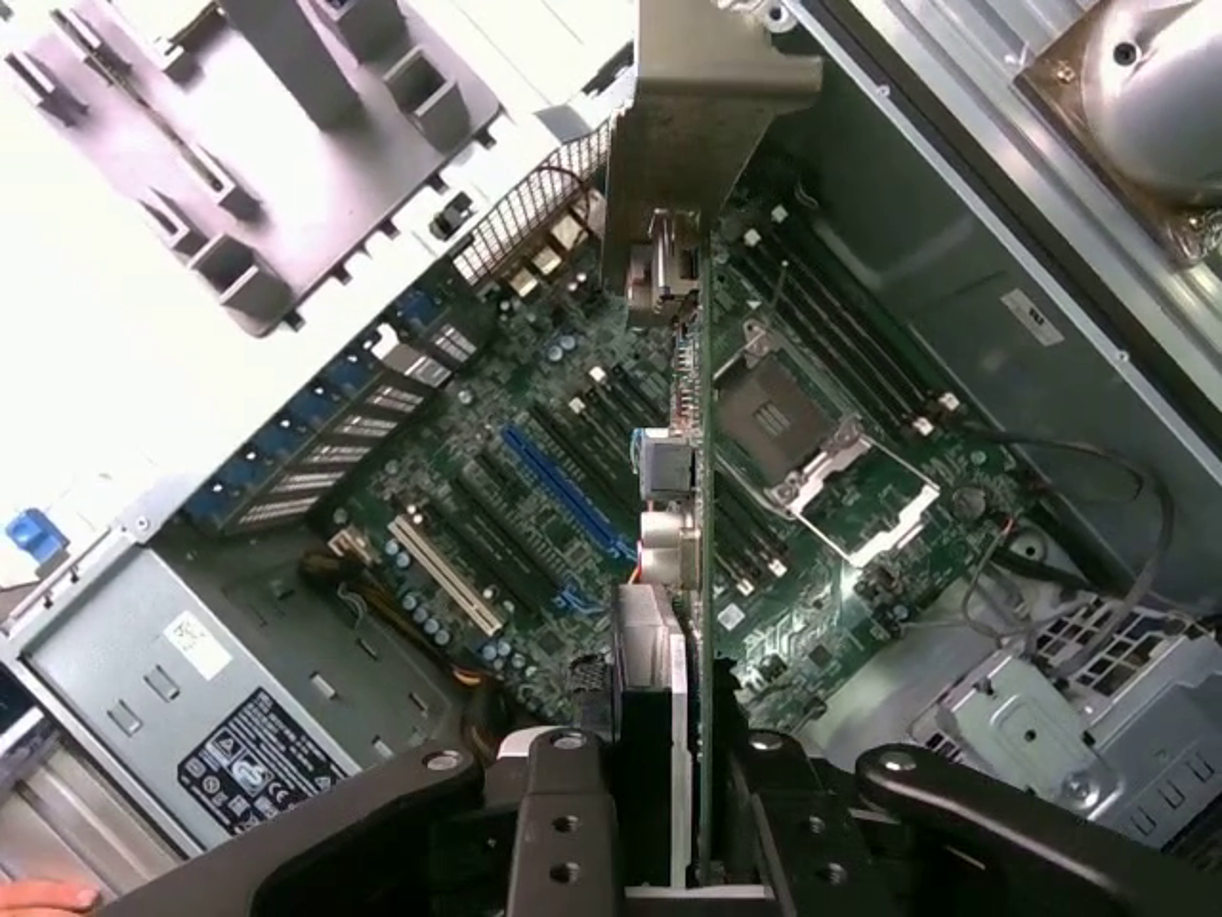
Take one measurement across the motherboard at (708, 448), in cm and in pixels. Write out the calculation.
True size ~ 31.6 cm
Edges: (460, 666), (873, 305)
Apparent size = sqrt((873 - 460)**2 + (666 - 305)**2) = 549 px
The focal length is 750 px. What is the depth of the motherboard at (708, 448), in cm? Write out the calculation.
Depth = focal length * true size / apparent size = 750 * 31.6 / 549 = 43.2 cm
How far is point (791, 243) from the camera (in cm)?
43.3
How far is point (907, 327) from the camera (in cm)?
43.3
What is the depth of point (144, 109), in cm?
43.2
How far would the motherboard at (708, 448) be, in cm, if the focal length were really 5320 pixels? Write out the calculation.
Depth = focal length * true size / apparent size = 5320 * 31.6 / 549 = 306.2 cm
